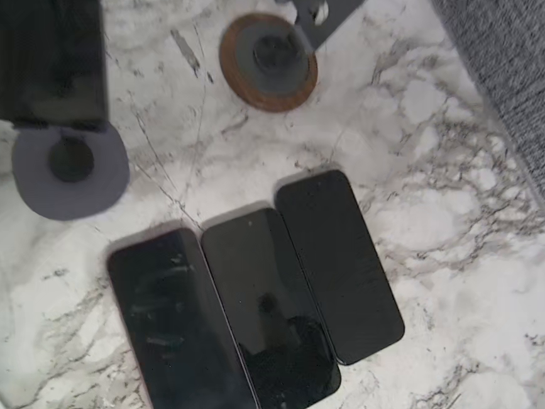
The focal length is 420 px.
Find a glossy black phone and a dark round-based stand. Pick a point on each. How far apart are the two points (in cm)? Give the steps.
Glossy black phone: at (318, 206), depth ≈ 35.6 cm
Dark round-based stand: at (71, 165), depth ≈ 31.6 cm
Gap in the image plane ≈ 19.5 cm
Depth gap = 35.6 - 31.6 = 4.0 cm
Straight-line distance = √(gap in the image plane² + depth gap²) = √(19.5² + 4.0²) = 19.9 cm
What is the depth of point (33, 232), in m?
0.30
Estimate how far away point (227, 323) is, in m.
0.31
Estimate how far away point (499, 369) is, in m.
0.38
